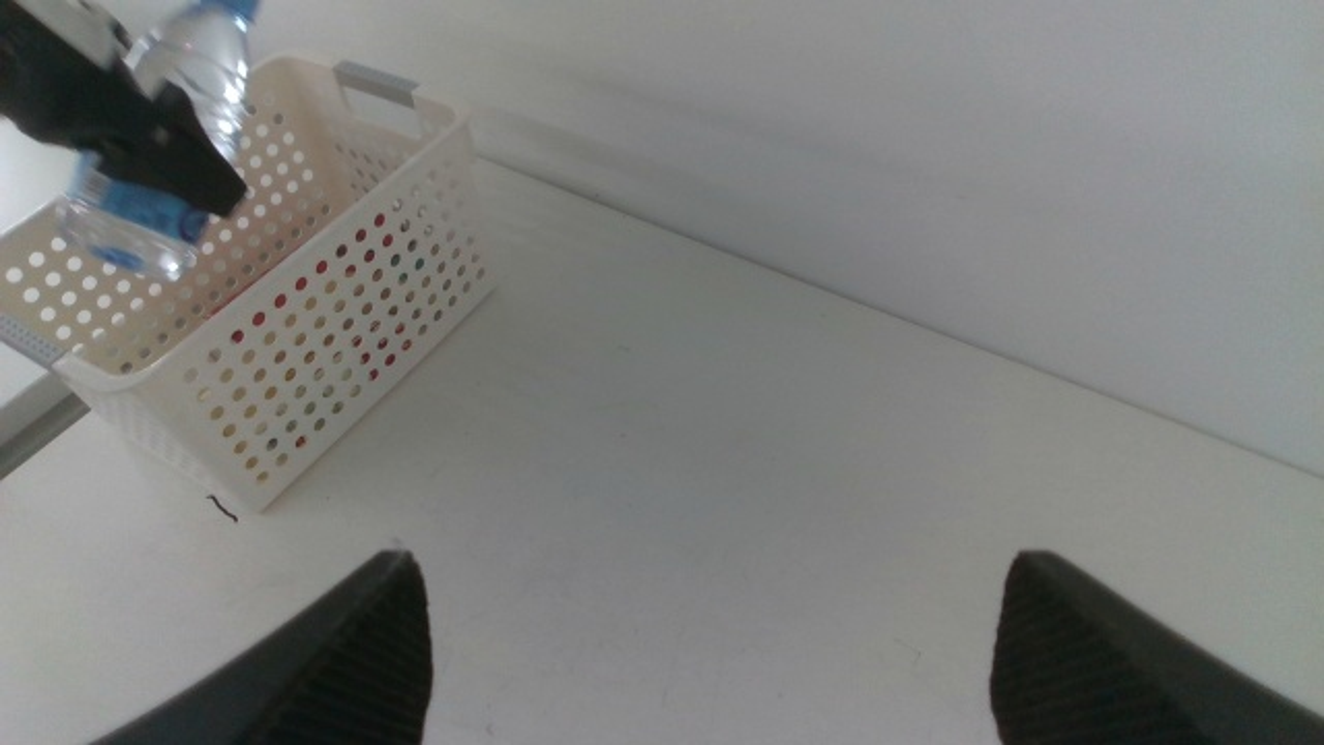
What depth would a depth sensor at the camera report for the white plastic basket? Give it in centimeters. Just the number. 53.9
